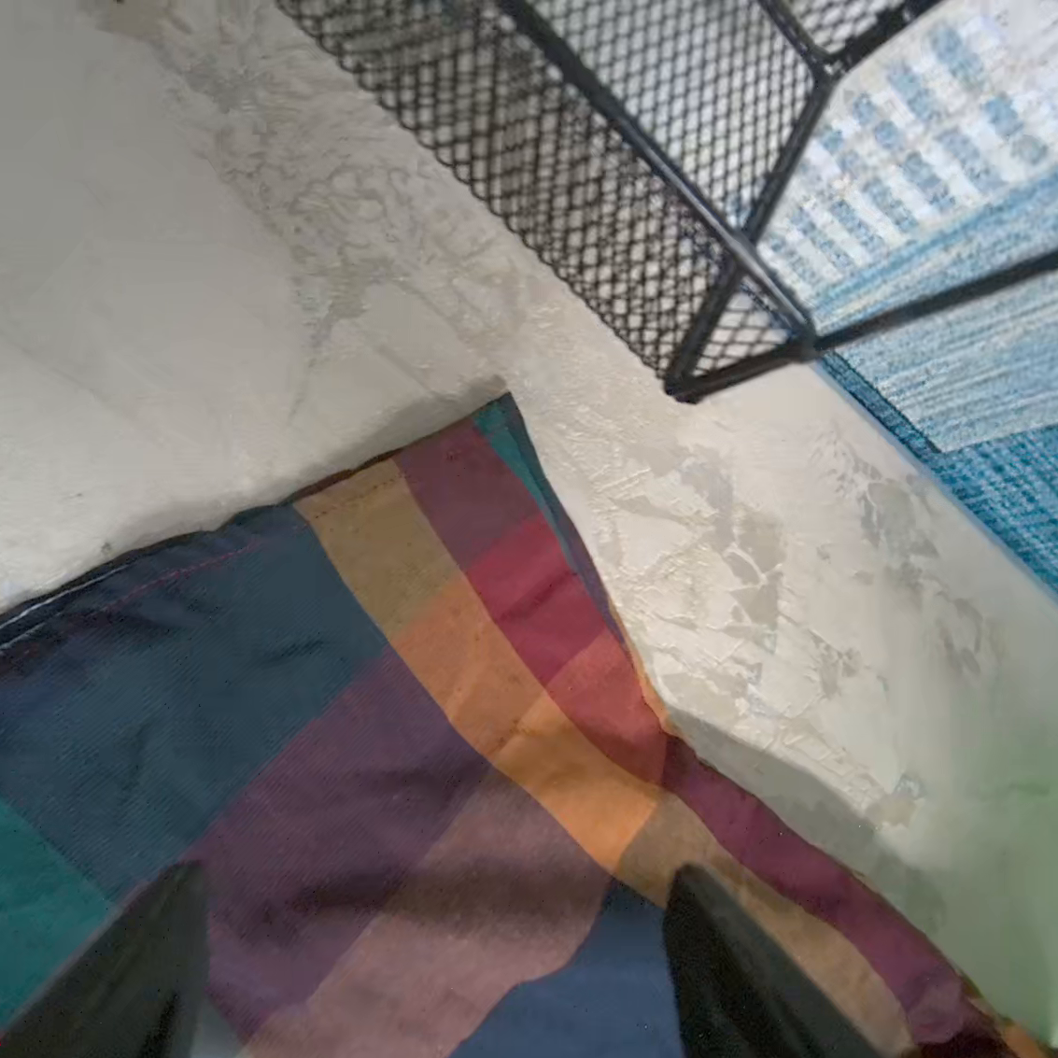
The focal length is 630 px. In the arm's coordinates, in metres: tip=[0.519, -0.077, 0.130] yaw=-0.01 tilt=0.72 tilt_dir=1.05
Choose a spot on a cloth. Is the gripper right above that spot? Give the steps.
Cloth: pixel (337, 702)
Going straight down, the gripper lands at: (290, 772)
Offset right in the picture ≈ 0.014 m
Offset up in the picture ≈ 0.019 m
Picture right, in the arm's axes = (cos(yaw), sin(yaw)) = (cos(-0.01), sin(-0.01)) = (1.000, -0.010)
Picture up, in the arm's axes = (-sin(yaw), cos(yaw)) = (0.010, 1.000)
Move = offset right * picture right + offset up * picture up = 0.014 * (1.000, -0.010) + 0.019 * (0.010, 1.000) = (0.014, 0.019) m
New position = tip + move = (0.519, -0.077) + (0.014, 0.019) = (0.533, -0.058) m
Length of the move = sqrt(0.014^2 + 0.019^2) = 0.024 m
Lined up (within 0.02 m)? 0.024 >= 0.02, so no
